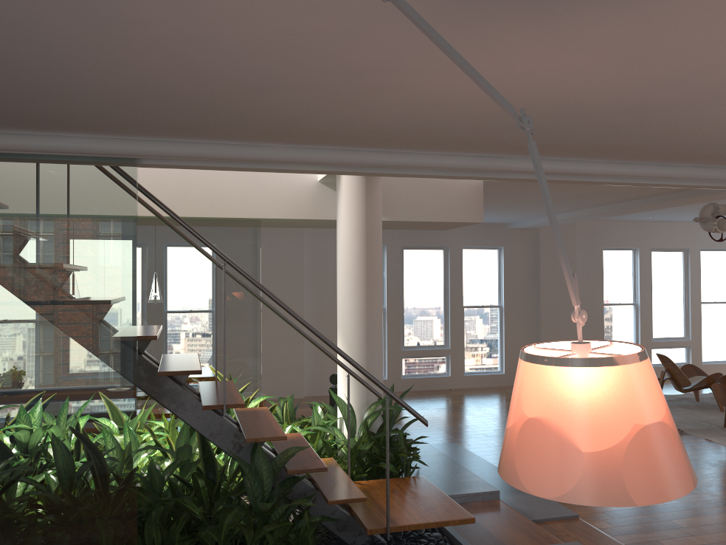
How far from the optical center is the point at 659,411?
1138mm

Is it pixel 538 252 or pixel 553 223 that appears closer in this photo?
pixel 553 223

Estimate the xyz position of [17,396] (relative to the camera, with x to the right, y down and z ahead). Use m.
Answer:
(-1.38, 0.49, 2.61)

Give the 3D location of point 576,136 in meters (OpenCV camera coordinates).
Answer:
(0.88, -0.56, 2.70)

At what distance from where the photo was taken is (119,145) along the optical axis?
263 cm

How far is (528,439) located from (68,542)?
2.24 metres

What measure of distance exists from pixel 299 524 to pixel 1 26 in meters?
2.53

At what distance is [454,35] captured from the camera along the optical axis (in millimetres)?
1574

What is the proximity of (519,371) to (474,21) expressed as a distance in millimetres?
799

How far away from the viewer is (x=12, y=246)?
103 inches

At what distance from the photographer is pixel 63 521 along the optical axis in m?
2.65

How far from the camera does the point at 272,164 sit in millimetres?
2959

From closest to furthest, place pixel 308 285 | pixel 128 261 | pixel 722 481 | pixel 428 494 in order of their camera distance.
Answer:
1. pixel 128 261
2. pixel 428 494
3. pixel 722 481
4. pixel 308 285

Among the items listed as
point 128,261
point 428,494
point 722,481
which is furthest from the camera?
point 722,481

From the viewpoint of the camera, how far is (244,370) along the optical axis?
5.29 metres

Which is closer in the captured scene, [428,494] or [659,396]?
[659,396]

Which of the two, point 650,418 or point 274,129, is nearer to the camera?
point 650,418

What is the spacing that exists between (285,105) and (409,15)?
1.27 m

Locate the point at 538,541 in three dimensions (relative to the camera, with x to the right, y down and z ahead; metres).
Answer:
(0.98, 1.49, 3.64)

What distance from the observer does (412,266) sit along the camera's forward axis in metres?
10.6

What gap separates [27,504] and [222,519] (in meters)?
0.82

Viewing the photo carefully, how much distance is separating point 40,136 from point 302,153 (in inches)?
40.9

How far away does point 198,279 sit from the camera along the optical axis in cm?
520
